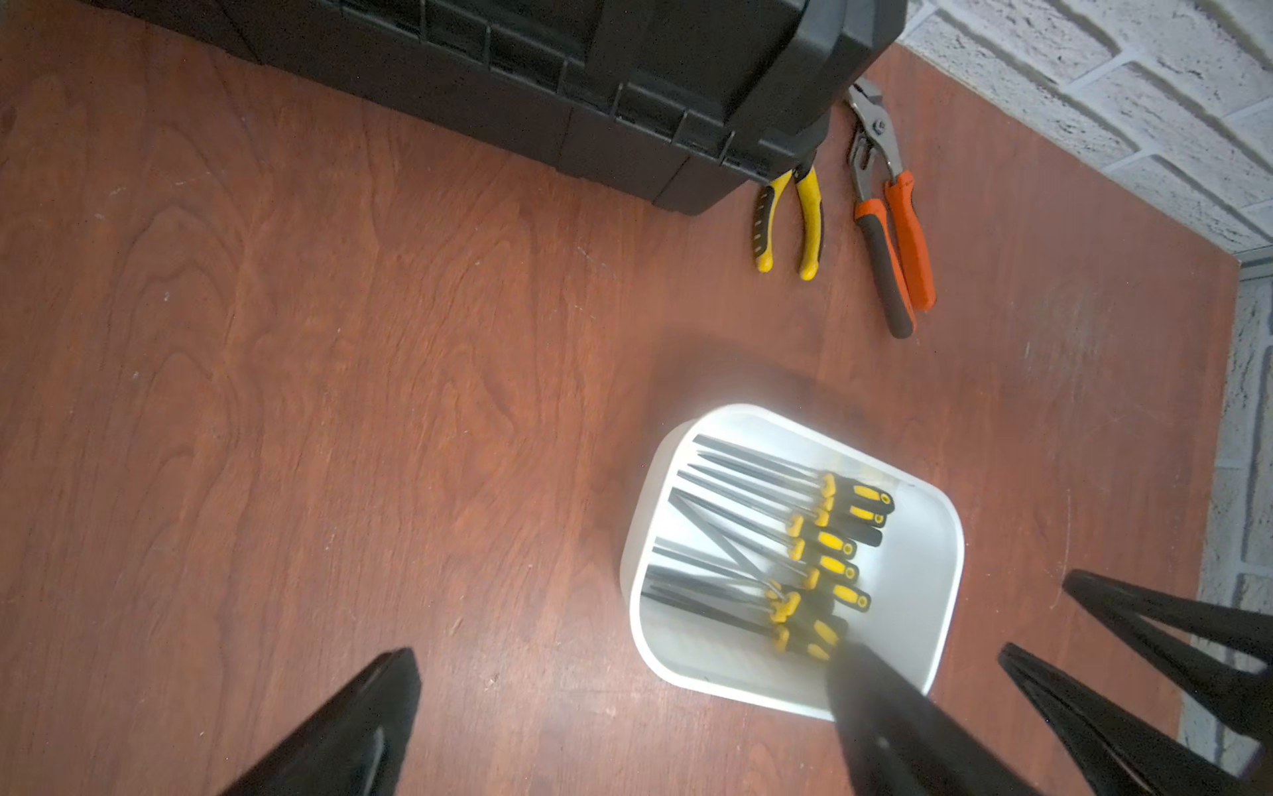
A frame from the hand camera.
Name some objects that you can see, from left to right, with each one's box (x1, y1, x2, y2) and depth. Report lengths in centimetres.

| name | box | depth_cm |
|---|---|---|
| black plastic toolbox | [91, 0, 906, 214] | 21.1 |
| white plastic container | [621, 405, 964, 720] | 35.1 |
| yellow black pliers | [753, 153, 823, 281] | 35.5 |
| orange handled pliers | [846, 79, 936, 338] | 39.2 |

